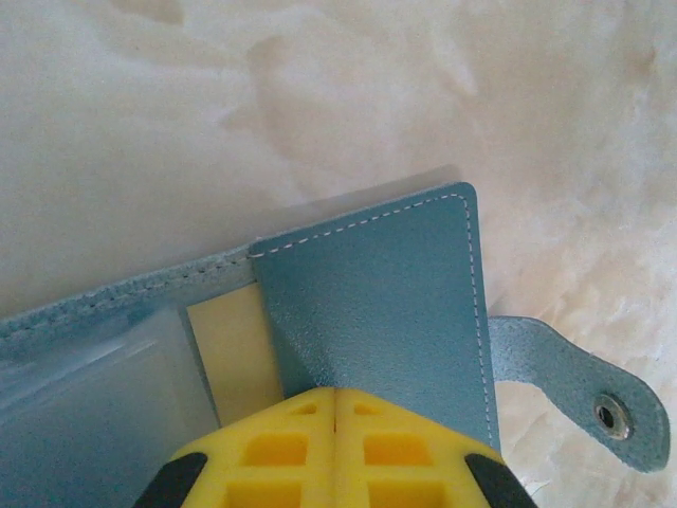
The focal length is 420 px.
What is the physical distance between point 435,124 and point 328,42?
0.032 metres

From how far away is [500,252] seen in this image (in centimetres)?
11.9

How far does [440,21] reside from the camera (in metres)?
0.094

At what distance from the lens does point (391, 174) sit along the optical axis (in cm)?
9.5

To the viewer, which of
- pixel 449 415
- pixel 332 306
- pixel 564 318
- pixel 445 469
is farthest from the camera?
pixel 564 318

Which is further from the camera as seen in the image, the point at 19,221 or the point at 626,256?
the point at 626,256

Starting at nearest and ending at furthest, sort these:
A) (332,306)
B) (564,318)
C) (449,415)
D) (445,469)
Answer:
(445,469) < (332,306) < (449,415) < (564,318)

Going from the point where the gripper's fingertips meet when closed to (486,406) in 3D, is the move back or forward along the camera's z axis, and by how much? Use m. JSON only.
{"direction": "forward", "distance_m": 0.029}

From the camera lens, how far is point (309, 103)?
0.270 feet

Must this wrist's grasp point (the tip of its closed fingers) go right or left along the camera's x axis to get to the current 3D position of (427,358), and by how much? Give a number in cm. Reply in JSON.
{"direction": "right", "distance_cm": 2.4}

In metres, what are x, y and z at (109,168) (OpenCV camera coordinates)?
(-0.036, -0.014, 0.067)

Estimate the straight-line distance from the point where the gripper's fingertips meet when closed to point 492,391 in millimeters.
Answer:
55

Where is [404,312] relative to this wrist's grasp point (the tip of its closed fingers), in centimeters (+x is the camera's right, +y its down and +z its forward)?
(1.7, -2.1, 0.7)

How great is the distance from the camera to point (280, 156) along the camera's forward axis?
8.1 centimetres

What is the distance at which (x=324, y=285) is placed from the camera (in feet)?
0.292

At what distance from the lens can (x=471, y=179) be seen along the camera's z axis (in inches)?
4.24

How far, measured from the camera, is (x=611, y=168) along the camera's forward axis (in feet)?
0.455

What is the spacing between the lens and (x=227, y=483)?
2.25 inches

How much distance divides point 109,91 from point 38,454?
0.061 meters

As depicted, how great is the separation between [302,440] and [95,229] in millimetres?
49

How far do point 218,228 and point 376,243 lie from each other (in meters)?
0.035

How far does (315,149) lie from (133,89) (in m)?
0.034

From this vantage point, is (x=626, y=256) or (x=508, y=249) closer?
(x=508, y=249)

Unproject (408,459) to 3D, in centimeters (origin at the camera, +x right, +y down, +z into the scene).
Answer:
(1.4, 3.5, 7.2)

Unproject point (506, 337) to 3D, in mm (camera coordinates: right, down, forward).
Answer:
(49, 23, 117)

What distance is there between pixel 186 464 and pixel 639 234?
17.2 cm

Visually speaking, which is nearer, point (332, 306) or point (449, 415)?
point (332, 306)
